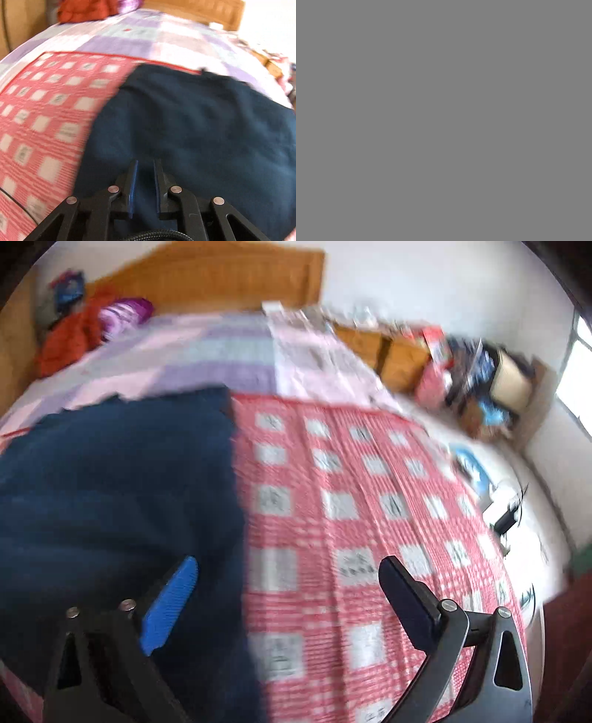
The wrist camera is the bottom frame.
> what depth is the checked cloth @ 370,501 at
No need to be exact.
about 0.28 meters
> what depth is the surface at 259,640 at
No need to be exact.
about 0.16 meters
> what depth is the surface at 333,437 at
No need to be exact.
about 0.36 meters
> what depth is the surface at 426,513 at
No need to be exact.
about 0.28 meters
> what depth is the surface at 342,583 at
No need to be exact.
about 0.20 meters
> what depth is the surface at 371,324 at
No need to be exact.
about 1.32 meters
